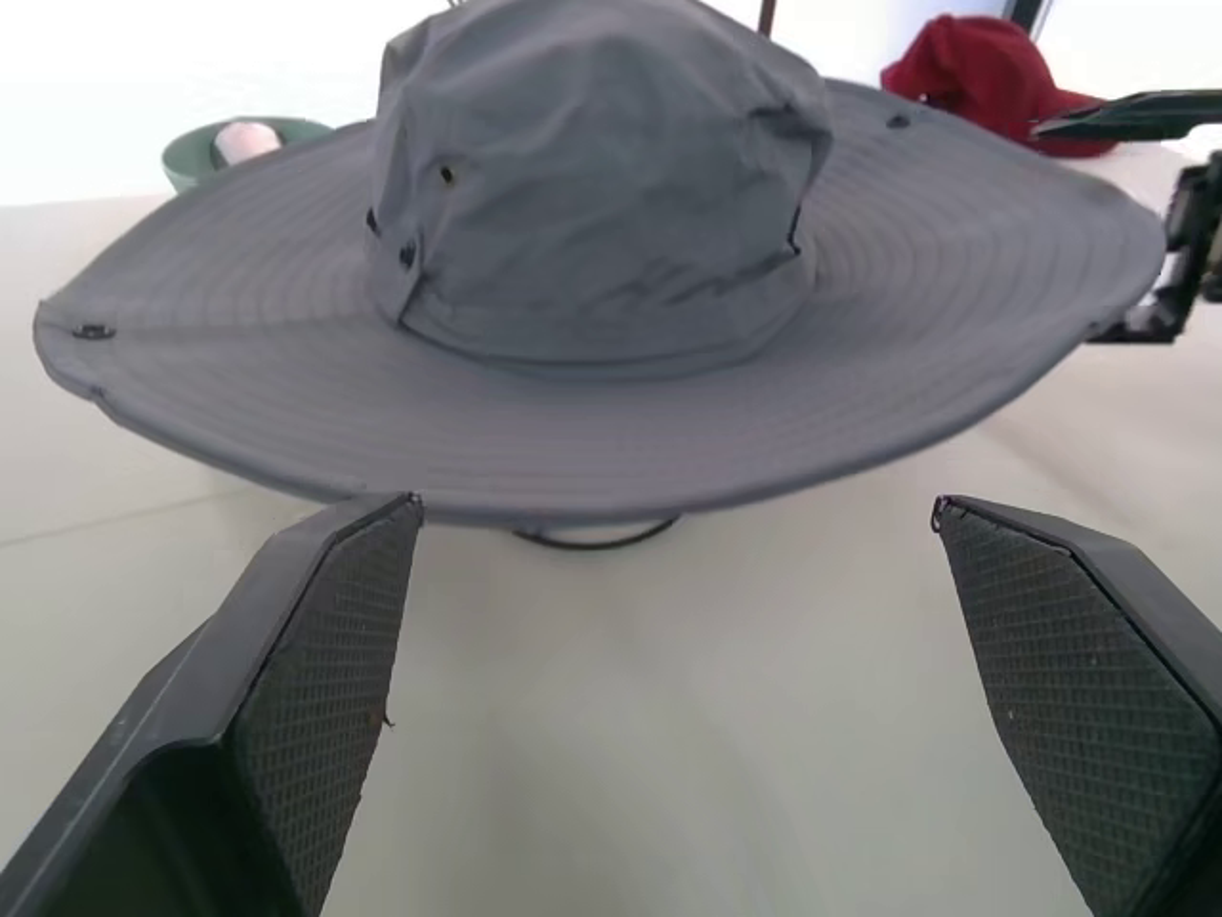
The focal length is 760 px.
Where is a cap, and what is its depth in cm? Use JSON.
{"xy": [590, 172], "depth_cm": 21.4}
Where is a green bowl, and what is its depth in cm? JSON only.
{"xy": [193, 157], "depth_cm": 53.6}
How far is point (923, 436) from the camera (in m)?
0.150
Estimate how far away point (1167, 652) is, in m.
0.062
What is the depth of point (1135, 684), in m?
0.065
